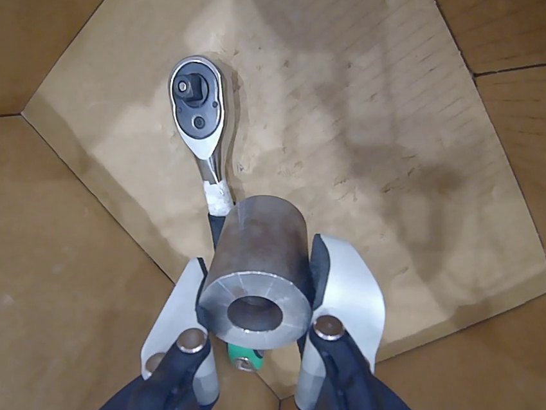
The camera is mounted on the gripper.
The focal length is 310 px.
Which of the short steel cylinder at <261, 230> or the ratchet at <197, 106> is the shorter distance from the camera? the short steel cylinder
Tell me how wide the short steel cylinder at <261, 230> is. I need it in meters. 0.035 m
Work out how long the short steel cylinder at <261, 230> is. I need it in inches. 2.3 in
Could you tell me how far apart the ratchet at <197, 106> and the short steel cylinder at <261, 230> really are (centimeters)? 8.3 cm
